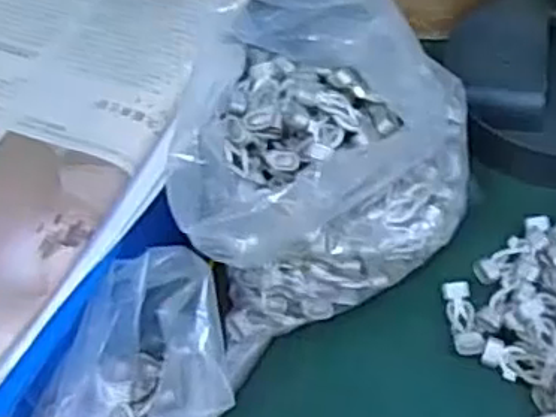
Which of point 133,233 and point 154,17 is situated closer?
point 133,233

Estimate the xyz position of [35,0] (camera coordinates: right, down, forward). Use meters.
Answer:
(-0.139, -0.119, 0.492)

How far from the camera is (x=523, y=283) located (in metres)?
0.469

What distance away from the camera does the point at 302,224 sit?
41.9 cm

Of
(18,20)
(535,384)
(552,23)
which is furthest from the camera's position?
(552,23)

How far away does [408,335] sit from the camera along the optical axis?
469 millimetres

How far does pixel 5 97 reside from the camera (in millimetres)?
462

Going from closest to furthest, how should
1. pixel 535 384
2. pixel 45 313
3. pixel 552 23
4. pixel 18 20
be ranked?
pixel 45 313, pixel 535 384, pixel 18 20, pixel 552 23

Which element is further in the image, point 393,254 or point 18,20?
point 18,20

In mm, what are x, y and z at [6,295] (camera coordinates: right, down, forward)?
(-123, 39, 390)

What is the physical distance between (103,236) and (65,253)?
0.82 inches

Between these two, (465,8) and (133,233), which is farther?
(465,8)

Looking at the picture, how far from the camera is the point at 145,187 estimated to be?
1.403 feet

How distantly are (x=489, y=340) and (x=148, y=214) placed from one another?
189 mm

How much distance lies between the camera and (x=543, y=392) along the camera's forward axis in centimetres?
43.0

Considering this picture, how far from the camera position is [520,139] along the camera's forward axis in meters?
0.515

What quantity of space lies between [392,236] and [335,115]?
67 mm

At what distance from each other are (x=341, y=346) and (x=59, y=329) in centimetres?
15.4

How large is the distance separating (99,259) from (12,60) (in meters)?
0.134

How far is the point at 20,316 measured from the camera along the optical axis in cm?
38.8

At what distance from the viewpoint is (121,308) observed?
42.0cm

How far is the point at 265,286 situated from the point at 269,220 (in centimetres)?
4.8

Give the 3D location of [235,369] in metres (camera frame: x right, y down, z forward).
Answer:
(-0.022, 0.085, 0.453)
